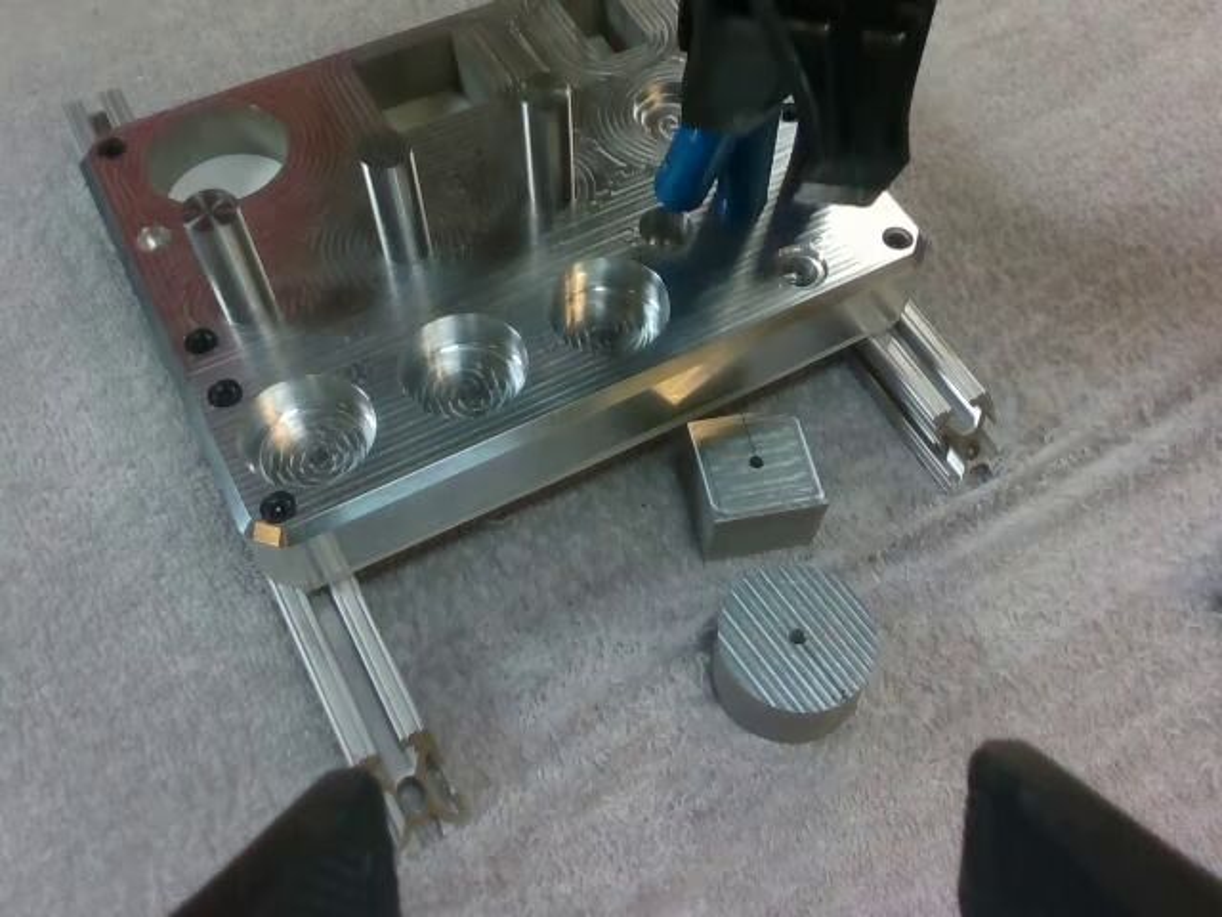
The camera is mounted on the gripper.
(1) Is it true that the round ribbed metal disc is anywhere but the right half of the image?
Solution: No.
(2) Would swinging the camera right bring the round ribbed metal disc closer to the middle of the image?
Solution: Yes.
